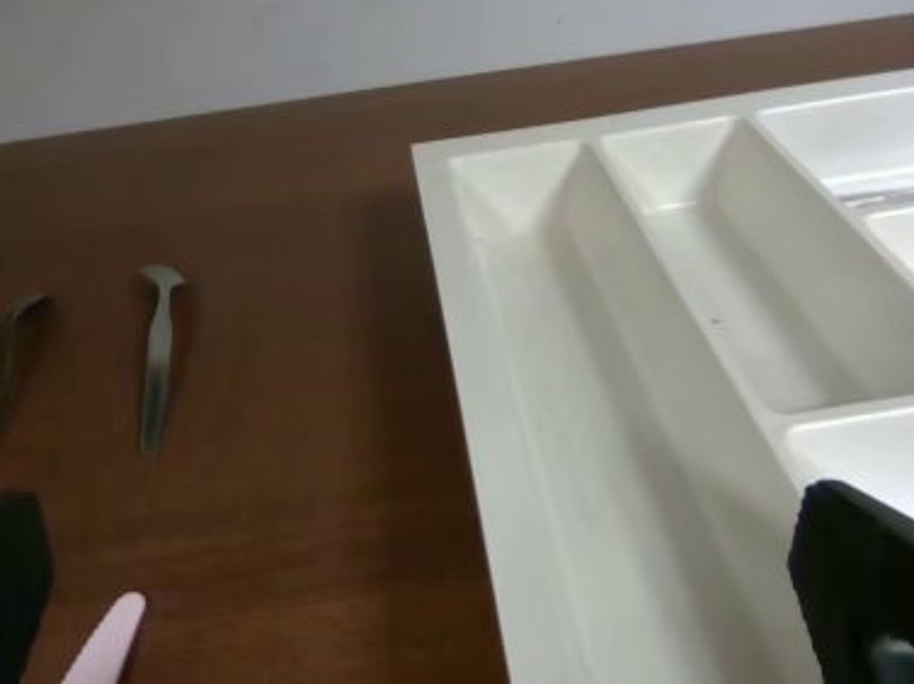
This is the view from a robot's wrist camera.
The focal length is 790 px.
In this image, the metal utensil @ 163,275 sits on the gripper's left.
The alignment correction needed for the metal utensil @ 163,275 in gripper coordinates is 0.144 m left and 0.129 m down.
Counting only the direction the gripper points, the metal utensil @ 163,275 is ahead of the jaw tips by 0.307 m.
